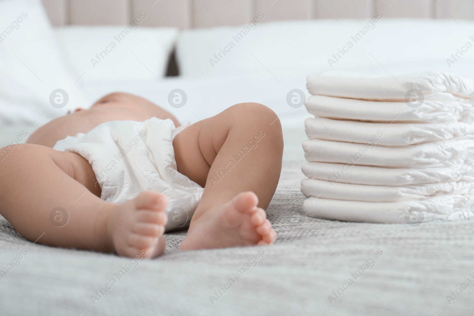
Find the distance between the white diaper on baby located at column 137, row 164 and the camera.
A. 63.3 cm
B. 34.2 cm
A. 63.3 cm
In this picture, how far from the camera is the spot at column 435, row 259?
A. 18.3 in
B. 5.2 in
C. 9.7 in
A. 18.3 in
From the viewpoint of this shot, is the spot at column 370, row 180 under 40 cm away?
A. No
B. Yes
A. No
